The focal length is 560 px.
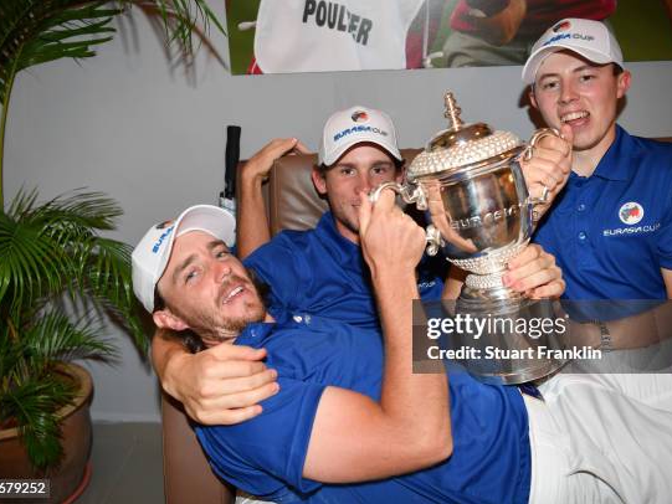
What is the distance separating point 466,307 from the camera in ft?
3.79

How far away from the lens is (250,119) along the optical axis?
216cm

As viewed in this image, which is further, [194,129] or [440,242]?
[194,129]

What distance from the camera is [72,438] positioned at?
1938 mm

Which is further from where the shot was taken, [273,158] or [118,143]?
[118,143]

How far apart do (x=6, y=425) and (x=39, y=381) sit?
0.54ft

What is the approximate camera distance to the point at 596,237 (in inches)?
61.0

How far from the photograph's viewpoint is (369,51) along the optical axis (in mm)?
2065

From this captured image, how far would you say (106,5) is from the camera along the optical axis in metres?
2.04

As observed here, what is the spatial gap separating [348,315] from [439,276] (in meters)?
0.30

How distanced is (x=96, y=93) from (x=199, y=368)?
1.45m

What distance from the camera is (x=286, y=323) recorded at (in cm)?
140

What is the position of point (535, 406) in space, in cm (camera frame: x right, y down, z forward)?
(45, 35, 125)

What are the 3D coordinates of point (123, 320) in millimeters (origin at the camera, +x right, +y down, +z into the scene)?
(-889, 289, 2365)

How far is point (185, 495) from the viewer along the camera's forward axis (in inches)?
51.6

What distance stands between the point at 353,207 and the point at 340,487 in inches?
32.3

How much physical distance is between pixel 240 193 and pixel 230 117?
46cm

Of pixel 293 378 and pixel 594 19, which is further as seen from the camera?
pixel 594 19

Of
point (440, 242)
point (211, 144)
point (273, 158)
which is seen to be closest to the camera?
point (440, 242)

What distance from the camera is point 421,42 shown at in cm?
205

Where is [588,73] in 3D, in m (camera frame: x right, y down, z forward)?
(0.69, -0.49, 1.52)

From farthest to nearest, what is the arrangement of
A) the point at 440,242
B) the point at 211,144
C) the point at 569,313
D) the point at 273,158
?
the point at 211,144, the point at 273,158, the point at 569,313, the point at 440,242

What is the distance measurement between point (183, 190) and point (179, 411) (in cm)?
111
